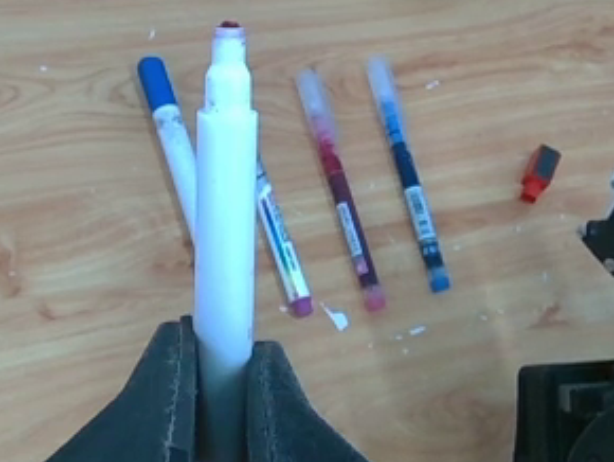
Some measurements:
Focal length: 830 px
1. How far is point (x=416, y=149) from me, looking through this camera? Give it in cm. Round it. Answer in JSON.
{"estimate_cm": 47}
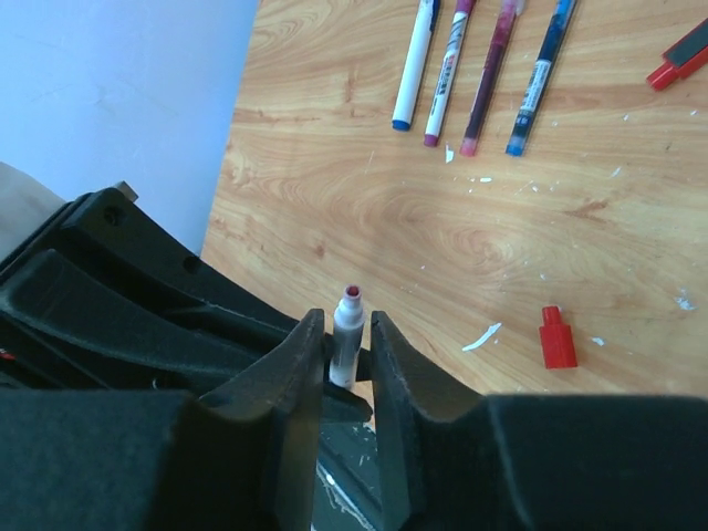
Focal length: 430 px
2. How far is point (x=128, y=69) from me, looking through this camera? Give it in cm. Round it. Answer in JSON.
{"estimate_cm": 64}
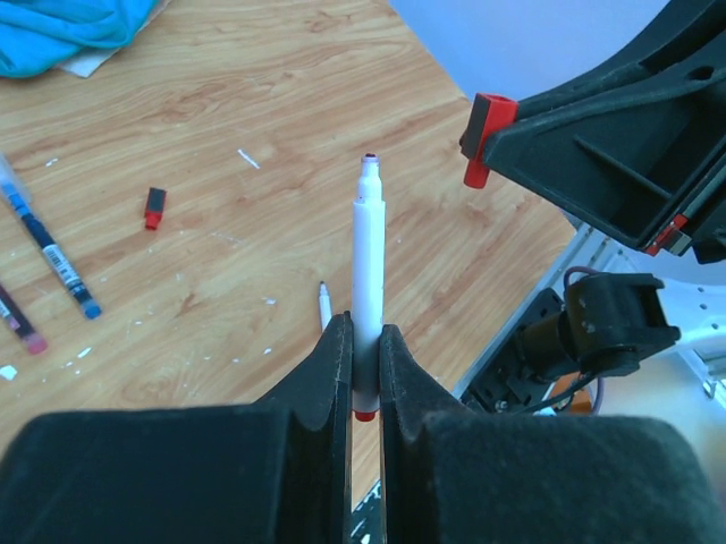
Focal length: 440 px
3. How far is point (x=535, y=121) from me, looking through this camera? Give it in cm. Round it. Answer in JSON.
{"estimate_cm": 15}
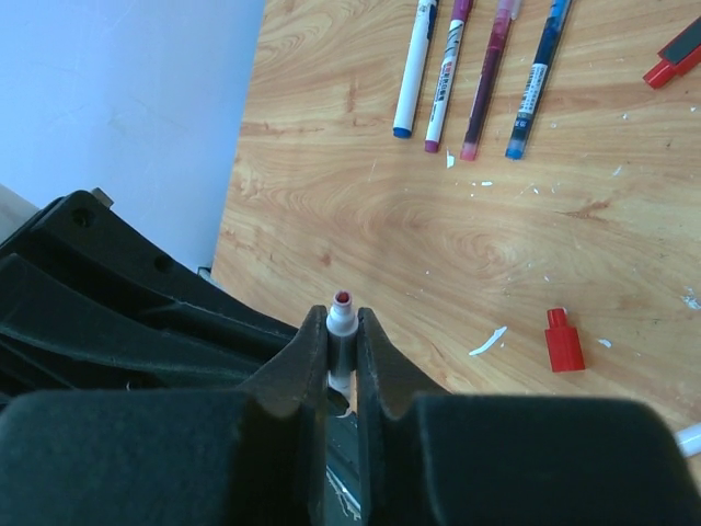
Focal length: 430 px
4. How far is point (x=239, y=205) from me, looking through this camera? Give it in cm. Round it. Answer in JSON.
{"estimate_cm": 66}
